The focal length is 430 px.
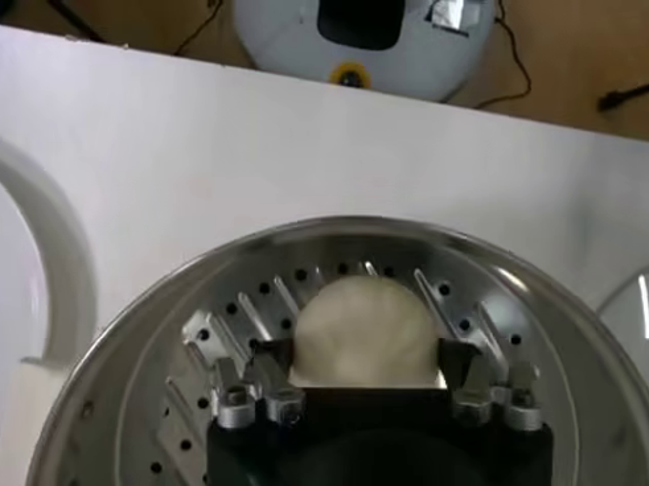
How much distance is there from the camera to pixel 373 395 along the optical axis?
159mm

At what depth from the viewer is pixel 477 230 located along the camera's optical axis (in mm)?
402

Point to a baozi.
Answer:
(357,330)

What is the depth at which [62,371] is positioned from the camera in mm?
209

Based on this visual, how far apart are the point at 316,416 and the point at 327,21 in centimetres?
87.7

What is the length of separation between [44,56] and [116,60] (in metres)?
0.064

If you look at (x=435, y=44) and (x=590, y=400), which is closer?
(x=590, y=400)

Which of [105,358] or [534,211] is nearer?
[105,358]

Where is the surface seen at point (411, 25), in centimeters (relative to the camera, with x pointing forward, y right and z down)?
(88.9, 18.2, -45.1)

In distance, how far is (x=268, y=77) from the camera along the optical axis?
0.398m

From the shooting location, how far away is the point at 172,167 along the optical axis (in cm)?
40.1

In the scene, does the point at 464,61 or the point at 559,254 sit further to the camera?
the point at 464,61

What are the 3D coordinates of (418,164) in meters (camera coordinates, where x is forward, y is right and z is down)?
(0.400, 0.088, -0.073)

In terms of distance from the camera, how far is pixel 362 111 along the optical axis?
0.399 meters

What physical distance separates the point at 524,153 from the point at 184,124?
31.6 centimetres

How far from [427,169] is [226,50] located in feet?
2.942

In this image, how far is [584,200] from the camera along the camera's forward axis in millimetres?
399

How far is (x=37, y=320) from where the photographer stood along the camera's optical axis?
384 millimetres
